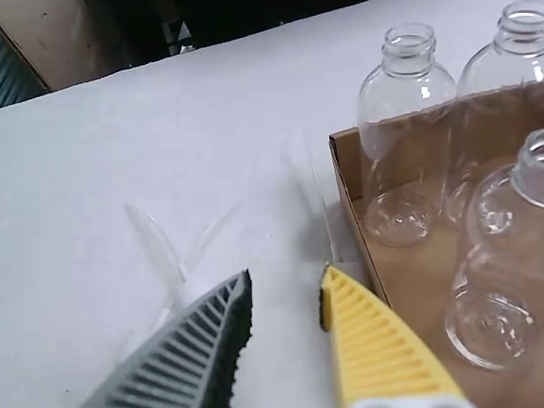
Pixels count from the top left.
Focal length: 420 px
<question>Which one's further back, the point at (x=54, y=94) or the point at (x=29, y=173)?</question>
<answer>the point at (x=54, y=94)</answer>
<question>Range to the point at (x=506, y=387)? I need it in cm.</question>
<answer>around 17.5 centimetres</answer>
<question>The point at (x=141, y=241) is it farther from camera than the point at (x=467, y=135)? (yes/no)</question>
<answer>yes</answer>
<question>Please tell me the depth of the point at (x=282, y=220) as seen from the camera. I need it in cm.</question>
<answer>around 26.0 centimetres</answer>
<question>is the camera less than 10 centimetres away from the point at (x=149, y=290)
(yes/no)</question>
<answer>no</answer>
